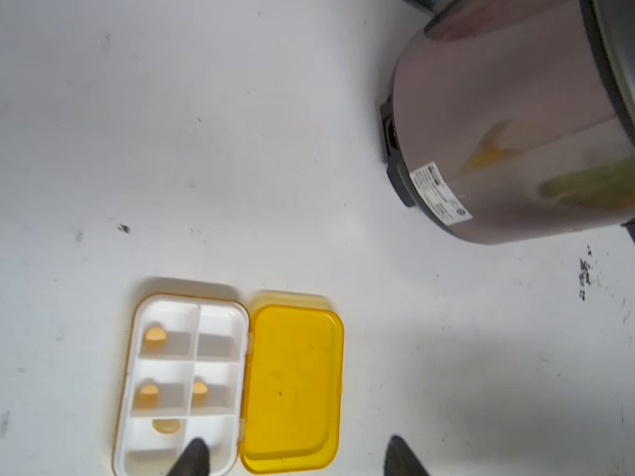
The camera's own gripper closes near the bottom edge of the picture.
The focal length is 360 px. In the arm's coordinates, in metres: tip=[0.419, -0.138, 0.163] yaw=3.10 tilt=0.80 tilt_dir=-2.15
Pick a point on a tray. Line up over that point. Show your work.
Tray: pixel (183, 391)
Where the gripper would land: (185, 382)
Error right in the picture ≈ -0.001 m
Error up in the picture ≈ -0.005 m
Picture right, in the arm's axes = (cos(yaw), sin(yaw)) = (cos(3.10), sin(3.10)) = (-0.999, 0.042)
Picture up, in the arm's axes = (-sin(yaw), cos(yaw)) = (-0.042, -0.999)
Move = error right × picture right + error up × picture up = -0.001 × (-0.999, 0.042) + (-0.005) × (-0.042, -0.999) = (0.001, 0.005) m
New position = tip + move = (0.419, -0.138) + (0.001, 0.005) = (0.420, -0.133) m
Distance to move = √(0.001² + 0.005²) = 0.005 m
Lined up to begin with (within 0.02 m)? 0.005 < 0.02, so yes
